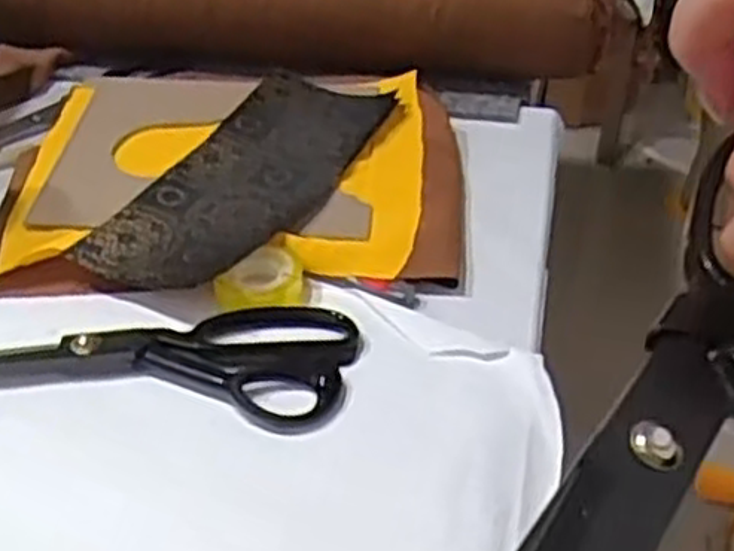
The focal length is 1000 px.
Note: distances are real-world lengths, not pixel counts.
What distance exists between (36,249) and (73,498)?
183 millimetres

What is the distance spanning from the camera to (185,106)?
727 millimetres

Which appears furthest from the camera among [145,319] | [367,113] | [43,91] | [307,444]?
[43,91]

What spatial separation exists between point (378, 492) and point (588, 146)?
67.08 inches

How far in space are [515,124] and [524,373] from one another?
0.268 meters

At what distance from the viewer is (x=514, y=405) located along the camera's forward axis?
0.490 m

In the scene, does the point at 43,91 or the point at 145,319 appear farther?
the point at 43,91

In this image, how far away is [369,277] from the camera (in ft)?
1.842

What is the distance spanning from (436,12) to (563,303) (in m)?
0.646

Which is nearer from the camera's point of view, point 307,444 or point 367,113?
point 307,444

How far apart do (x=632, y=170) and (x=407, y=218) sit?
5.340 ft

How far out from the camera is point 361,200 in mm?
613

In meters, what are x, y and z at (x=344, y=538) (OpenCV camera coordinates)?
(-0.010, 0.111, 0.430)

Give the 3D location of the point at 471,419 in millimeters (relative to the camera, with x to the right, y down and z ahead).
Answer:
(49, 68, 489)

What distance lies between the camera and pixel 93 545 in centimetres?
41.9

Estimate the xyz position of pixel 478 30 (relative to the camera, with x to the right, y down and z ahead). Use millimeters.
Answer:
(79, -174, 711)

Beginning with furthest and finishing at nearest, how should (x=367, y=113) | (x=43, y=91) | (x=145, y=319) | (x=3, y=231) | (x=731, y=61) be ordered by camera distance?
(x=43, y=91) > (x=367, y=113) > (x=3, y=231) > (x=145, y=319) > (x=731, y=61)

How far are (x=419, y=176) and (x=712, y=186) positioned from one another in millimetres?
390

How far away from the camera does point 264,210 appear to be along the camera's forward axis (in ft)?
1.974

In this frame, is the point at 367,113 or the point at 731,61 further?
the point at 367,113

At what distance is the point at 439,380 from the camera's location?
510 millimetres

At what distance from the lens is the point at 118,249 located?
56.6 cm

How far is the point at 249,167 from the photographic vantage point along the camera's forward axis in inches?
25.20
